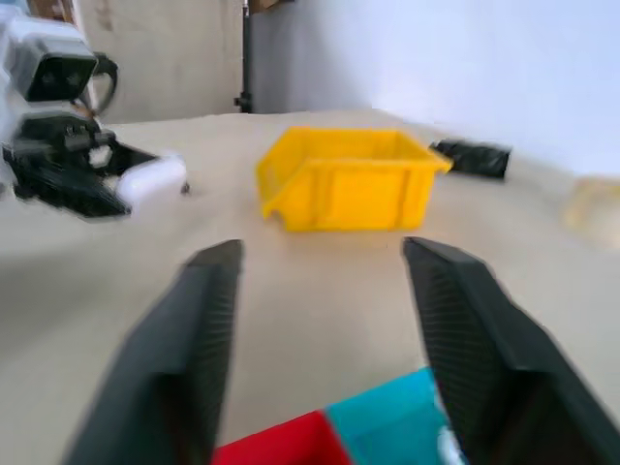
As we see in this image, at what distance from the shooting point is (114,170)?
30.6 cm

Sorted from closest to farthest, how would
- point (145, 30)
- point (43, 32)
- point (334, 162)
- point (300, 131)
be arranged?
1. point (43, 32)
2. point (334, 162)
3. point (300, 131)
4. point (145, 30)

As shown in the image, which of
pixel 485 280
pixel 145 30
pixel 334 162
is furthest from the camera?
pixel 145 30

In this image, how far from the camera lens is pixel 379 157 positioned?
1.581 ft

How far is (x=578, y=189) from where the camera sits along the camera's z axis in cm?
44.8

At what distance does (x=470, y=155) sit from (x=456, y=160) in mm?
20

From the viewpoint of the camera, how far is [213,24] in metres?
1.04

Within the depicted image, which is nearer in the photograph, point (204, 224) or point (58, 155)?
point (58, 155)

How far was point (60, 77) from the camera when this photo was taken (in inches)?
10.00

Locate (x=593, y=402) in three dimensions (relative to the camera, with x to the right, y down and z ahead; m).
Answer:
(0.044, 0.026, 0.057)

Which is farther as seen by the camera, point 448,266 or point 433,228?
point 433,228

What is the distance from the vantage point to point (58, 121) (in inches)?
10.64

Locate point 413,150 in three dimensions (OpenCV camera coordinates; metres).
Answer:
(0.126, -0.093, 0.442)

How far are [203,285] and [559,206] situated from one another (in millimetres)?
548

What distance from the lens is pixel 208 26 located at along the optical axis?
1035mm

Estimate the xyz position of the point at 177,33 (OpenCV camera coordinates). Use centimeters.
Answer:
(-34.2, -53.3, 102.2)

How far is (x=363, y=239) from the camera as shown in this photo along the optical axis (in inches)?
15.00

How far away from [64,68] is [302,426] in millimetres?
264

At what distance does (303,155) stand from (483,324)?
1.346 feet

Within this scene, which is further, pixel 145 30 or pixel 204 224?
pixel 145 30

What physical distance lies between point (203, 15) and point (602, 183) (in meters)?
0.99

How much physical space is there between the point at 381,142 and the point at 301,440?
1.243 feet

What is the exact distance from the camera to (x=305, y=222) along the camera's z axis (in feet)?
1.24
